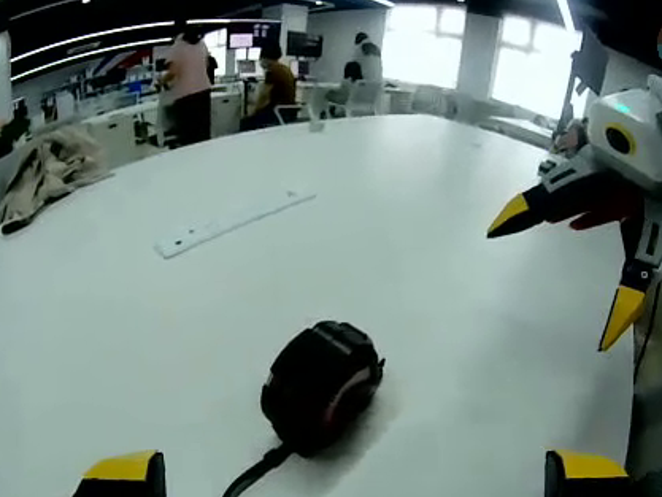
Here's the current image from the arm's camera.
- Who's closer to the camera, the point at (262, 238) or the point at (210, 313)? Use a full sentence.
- Comparing the point at (262, 238) with the point at (210, 313), the nearer to the camera is the point at (210, 313).
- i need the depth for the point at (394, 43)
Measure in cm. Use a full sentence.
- From the viewpoint of this photo, the point at (394, 43) is 559.3cm away.
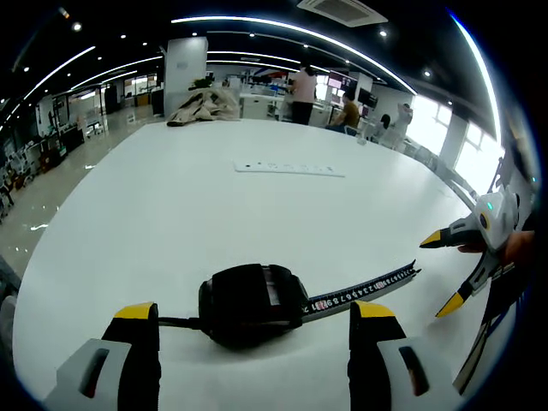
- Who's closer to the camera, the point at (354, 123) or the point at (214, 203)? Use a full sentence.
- Comparing the point at (354, 123) with the point at (214, 203), the nearer to the camera is the point at (214, 203).
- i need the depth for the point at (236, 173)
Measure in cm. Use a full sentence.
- From the viewpoint of this photo, the point at (236, 173) is 38.5cm away.
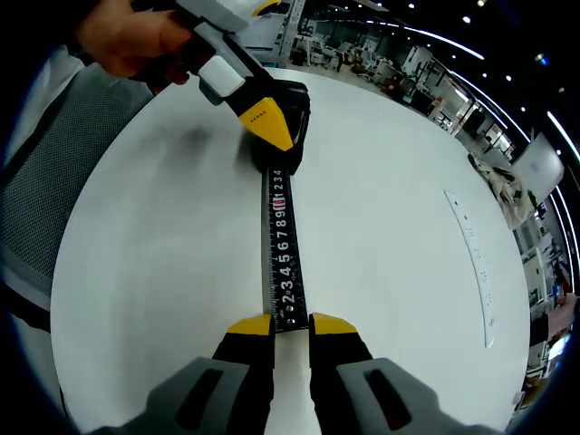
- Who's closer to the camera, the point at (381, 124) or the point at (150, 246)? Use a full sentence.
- Comparing the point at (381, 124) with the point at (150, 246), the nearer to the camera is the point at (150, 246).
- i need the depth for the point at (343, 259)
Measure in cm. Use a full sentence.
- From the viewpoint of this photo, the point at (343, 259) is 16.4cm away.
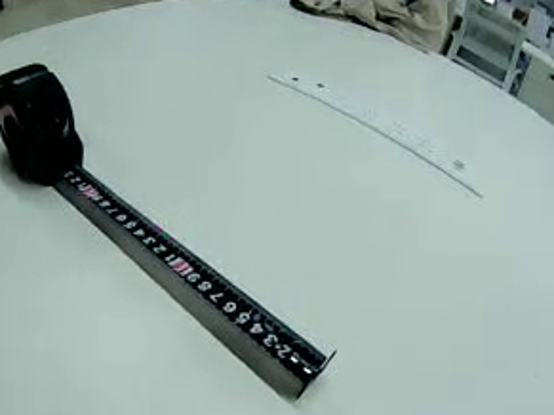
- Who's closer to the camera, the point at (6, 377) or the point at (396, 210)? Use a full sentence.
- Comparing the point at (6, 377) with the point at (396, 210), the nearer to the camera is the point at (6, 377).
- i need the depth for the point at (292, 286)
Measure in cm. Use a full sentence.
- From the viewpoint of this photo, the point at (292, 286) is 25.9cm away.
